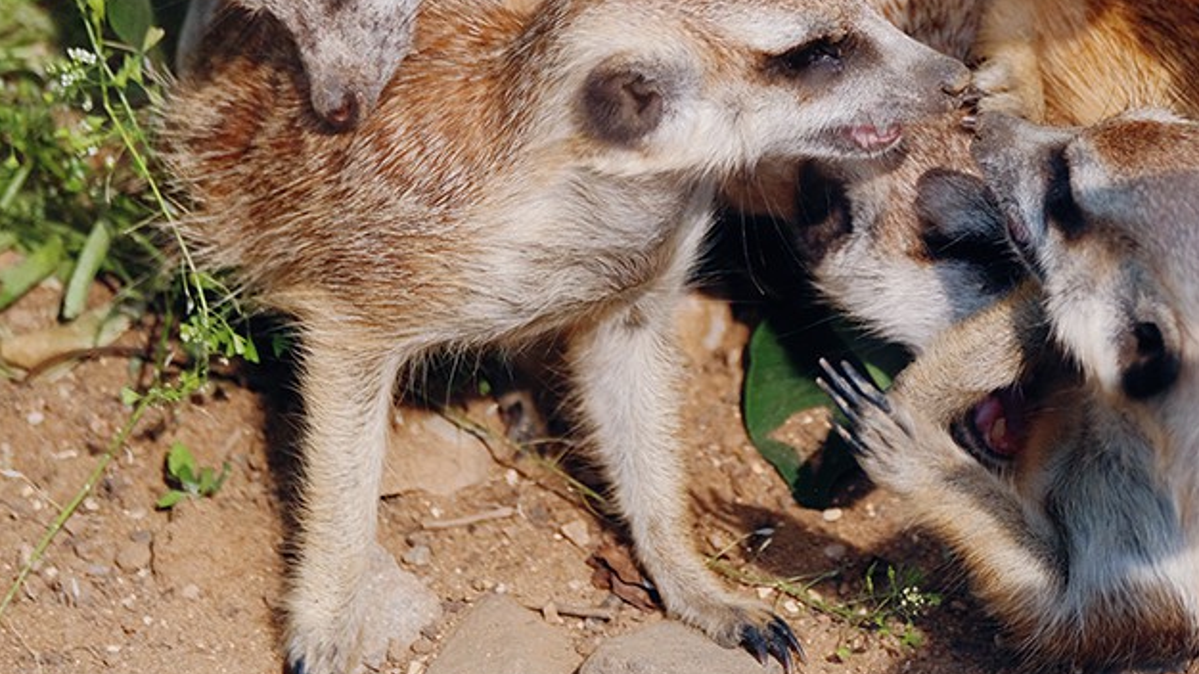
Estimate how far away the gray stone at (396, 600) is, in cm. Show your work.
Edges: (383, 548), (372, 668)
Real size ≈ 21.1 cm
Size in the image = √((383 - 372)² + (668 - 548)²) = 121 px
Focal length ≈ 1650 px
Distance = focal length · real size / size in the image = 1650 · 21.1 / 121 = 287.7 cm
